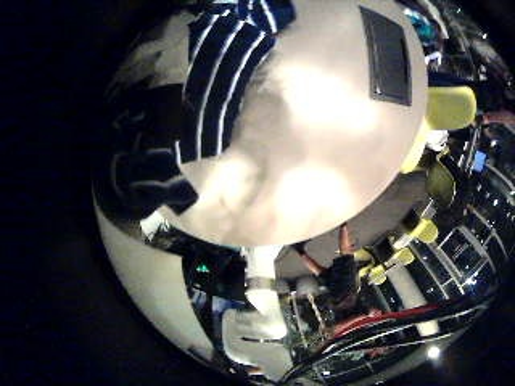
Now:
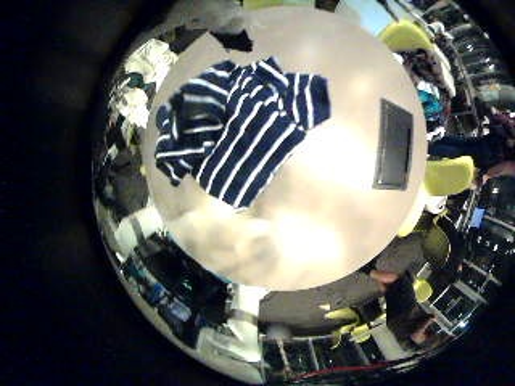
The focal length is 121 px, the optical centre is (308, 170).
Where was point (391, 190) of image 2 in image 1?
[393, 103]
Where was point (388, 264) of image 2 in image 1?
[394, 202]
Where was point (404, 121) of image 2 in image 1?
[393, 31]
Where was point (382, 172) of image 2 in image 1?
[378, 81]
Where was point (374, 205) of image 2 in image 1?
[376, 122]
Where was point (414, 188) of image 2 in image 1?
[418, 107]
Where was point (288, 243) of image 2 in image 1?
[281, 185]
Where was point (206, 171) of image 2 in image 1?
moved
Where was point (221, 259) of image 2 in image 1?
[218, 227]
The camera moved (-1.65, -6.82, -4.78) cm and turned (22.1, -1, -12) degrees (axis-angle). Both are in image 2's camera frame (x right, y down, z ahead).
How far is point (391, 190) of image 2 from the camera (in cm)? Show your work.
Same point in image 1: (393, 103)
Lens distortion: too large to triangulate
Depth ≈ 28.2 cm
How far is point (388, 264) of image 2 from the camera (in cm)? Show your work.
Same point in image 1: (394, 202)
Lens distortion: too large to triangulate
Depth ≈ 131.8 cm
